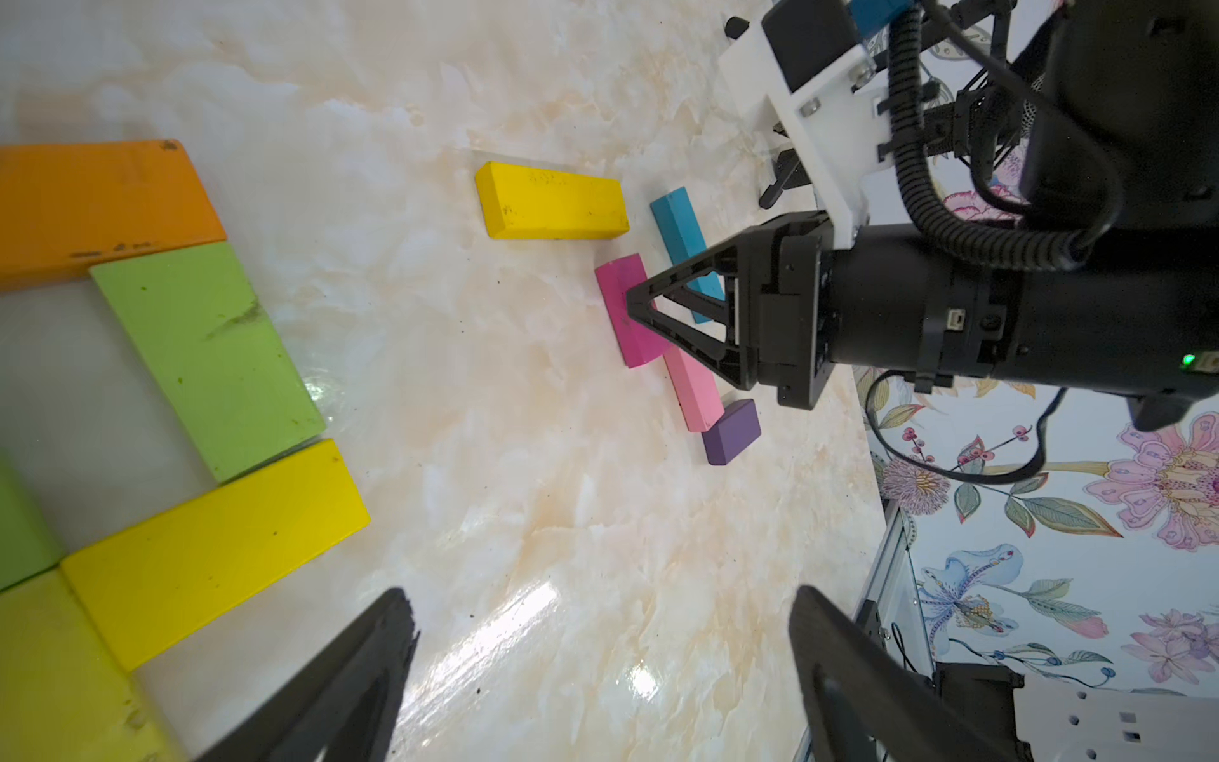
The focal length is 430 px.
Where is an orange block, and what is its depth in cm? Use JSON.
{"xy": [137, 199], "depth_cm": 11.4}
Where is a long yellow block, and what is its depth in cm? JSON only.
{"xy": [108, 715], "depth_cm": 9.9}
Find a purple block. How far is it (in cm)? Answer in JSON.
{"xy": [726, 440], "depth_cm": 30.3}
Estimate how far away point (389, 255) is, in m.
0.172
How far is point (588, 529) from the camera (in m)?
0.224
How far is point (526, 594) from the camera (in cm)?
19.5
